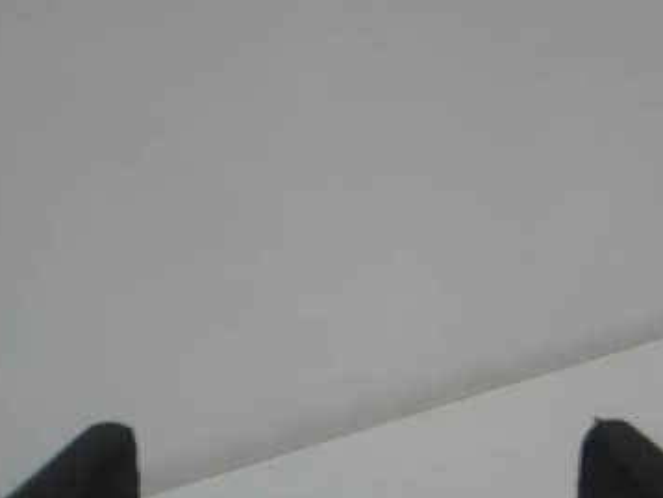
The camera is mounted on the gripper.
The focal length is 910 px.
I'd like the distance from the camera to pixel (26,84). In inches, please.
17.3 in
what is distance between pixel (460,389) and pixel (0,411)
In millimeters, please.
304 mm
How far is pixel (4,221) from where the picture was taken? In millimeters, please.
465 mm
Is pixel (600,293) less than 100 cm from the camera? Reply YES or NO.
YES
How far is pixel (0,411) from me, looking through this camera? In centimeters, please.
51.3 cm
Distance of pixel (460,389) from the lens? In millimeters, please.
642 mm
